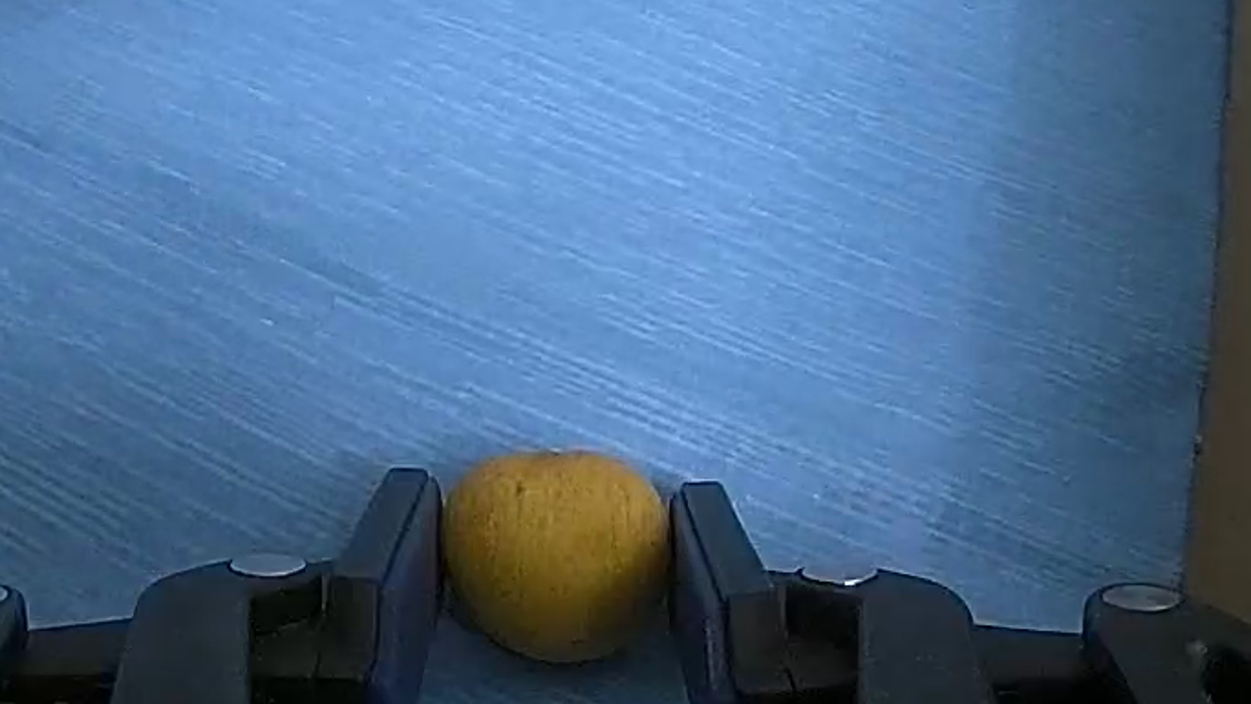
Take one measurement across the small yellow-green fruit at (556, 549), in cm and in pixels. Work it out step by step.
True size ~ 2.3 cm
Endpoints: (556, 450), (556, 666)
Size in pixels = 666 - 450 = 216 px
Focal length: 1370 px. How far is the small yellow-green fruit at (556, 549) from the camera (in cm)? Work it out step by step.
Depth = focal length * true size / size in pixels = 1370 * 2.3 / 216 = 14.6 cm
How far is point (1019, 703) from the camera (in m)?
0.09
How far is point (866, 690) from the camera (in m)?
0.08
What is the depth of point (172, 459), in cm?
17.3
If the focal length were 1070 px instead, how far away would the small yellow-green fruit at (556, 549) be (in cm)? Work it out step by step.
Depth = focal length * true size / size in pixels = 1070 * 2.3 / 216 = 11.4 cm
